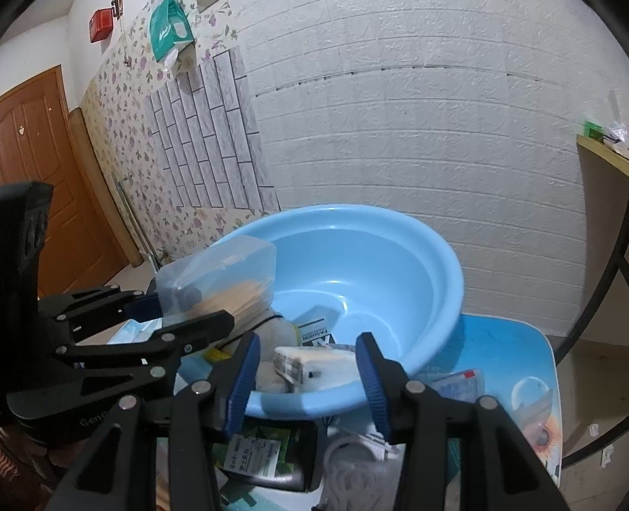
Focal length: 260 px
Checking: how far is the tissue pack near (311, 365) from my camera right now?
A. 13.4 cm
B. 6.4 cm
A
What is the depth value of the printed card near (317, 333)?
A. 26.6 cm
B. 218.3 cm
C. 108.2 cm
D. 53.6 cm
A
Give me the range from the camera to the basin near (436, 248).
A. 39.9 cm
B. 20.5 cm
B
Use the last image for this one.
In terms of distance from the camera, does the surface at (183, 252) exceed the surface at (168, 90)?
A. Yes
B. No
A
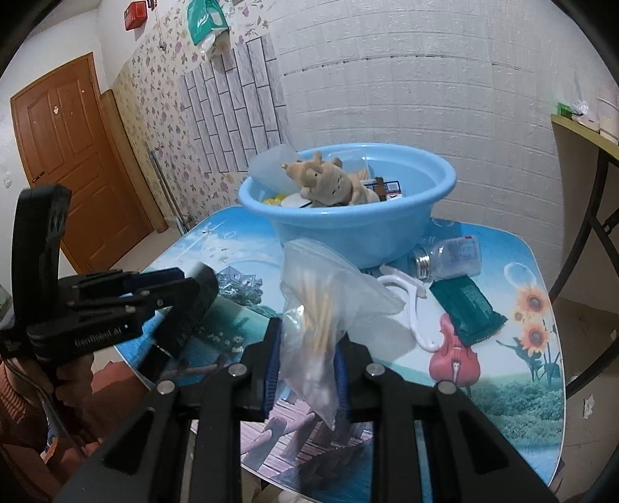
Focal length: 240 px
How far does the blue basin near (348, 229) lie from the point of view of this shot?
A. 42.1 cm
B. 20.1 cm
B
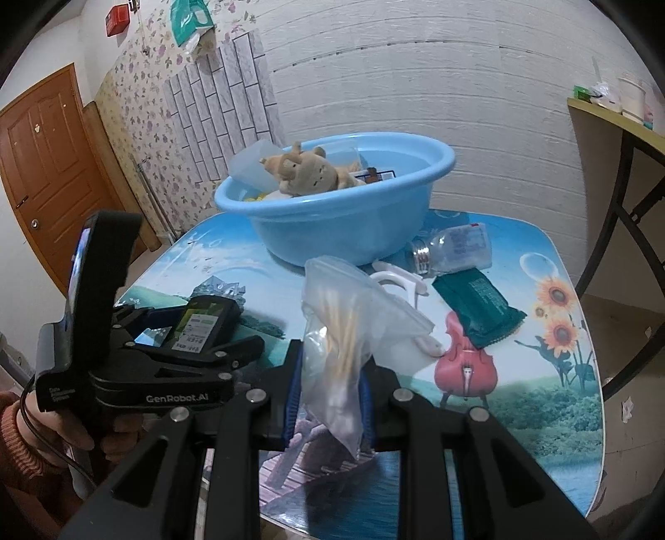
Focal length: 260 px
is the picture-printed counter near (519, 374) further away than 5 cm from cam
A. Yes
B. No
A
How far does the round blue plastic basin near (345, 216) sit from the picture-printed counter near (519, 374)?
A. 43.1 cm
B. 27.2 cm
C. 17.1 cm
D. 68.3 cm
C
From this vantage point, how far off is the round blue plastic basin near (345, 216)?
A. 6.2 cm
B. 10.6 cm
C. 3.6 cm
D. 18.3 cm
D
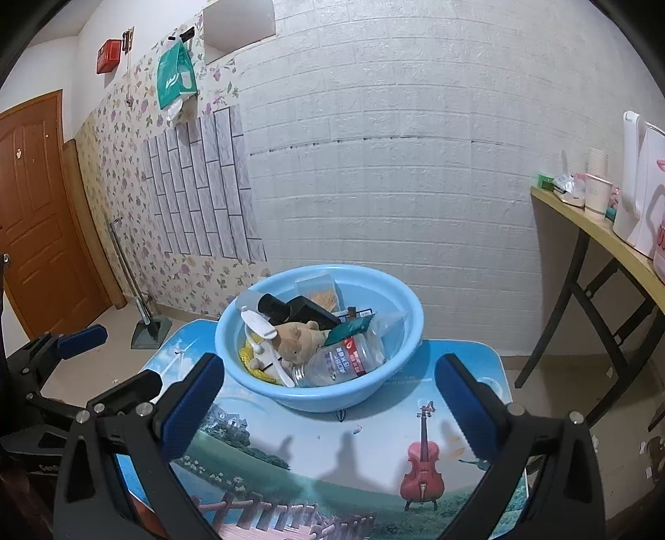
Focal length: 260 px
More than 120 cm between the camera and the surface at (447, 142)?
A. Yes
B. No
B
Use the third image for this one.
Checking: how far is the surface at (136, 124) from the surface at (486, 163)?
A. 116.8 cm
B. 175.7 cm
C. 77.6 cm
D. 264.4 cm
B
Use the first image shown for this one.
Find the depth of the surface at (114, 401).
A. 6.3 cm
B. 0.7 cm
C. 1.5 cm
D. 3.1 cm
A
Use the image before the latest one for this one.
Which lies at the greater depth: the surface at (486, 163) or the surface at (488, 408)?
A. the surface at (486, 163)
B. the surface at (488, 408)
A
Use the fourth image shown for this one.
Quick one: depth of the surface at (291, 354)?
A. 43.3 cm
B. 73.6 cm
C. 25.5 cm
C
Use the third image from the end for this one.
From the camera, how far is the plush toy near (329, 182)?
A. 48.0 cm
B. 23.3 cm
B
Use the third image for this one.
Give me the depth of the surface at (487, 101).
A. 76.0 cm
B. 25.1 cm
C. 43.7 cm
C
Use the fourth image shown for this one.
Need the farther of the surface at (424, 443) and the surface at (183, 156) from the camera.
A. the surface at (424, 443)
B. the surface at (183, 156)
B
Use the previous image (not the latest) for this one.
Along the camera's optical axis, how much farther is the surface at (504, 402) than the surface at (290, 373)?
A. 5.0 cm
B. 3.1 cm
B
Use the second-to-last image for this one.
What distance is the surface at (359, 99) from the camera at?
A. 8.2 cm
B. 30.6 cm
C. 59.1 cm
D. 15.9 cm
C
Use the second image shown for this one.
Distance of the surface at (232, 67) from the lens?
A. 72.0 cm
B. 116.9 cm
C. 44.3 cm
A
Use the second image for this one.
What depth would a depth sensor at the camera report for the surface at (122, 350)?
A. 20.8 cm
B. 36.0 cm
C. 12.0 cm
A
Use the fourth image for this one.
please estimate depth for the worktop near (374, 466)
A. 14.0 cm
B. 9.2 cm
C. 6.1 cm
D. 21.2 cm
D
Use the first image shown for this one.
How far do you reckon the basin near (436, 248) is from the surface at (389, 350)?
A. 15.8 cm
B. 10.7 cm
B
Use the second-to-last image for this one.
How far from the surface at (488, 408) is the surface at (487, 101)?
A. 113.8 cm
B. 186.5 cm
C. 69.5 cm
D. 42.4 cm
C
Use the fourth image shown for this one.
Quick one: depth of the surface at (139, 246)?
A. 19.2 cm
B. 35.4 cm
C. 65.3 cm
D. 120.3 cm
D
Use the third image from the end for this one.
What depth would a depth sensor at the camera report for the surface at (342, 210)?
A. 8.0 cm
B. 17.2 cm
B
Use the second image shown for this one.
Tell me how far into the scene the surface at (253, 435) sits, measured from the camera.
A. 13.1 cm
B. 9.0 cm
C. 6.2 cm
A
